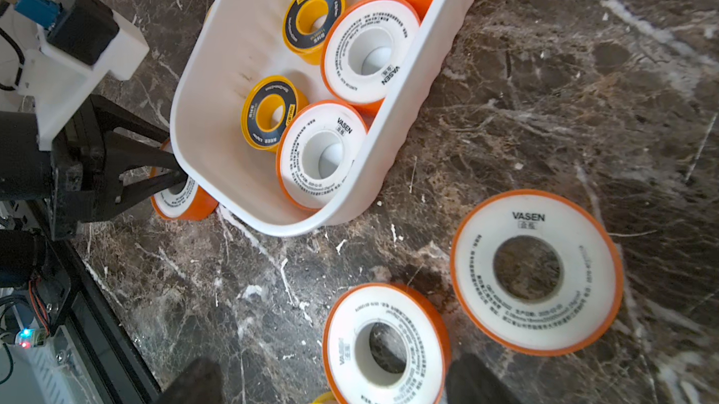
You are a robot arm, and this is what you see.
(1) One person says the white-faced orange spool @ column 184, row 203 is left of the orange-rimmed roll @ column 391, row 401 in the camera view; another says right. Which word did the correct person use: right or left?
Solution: left
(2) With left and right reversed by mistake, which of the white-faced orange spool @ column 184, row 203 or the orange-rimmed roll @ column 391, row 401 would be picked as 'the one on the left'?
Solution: the orange-rimmed roll
